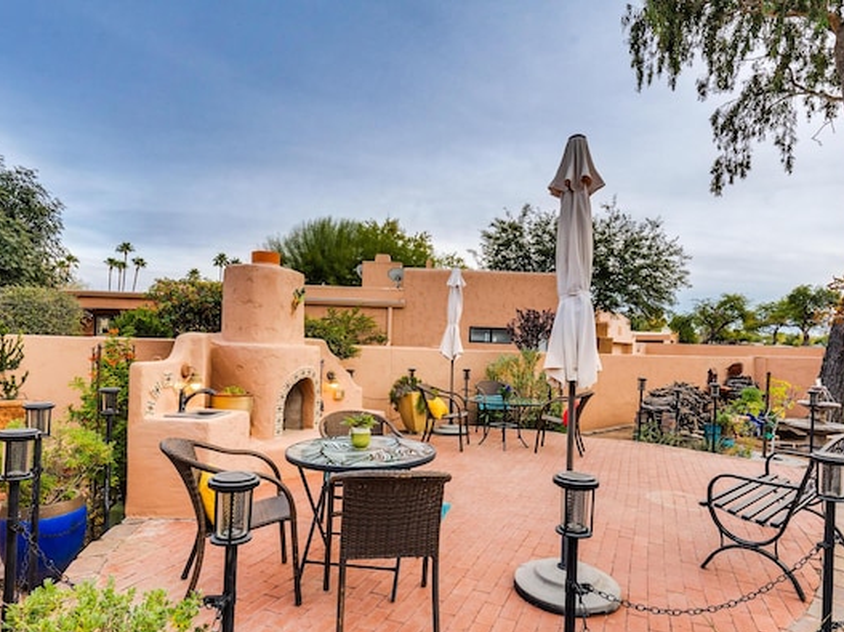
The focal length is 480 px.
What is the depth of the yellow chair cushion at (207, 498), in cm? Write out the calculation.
Endpoints: (211, 473), (211, 525)
Actual span ≈ 38.0 cm
Apparent span = 525 − 473 = 52 px
Depth = focal length × actual span ÷ apparent span = 480 × 38.0 ÷ 52 = 350.8 cm
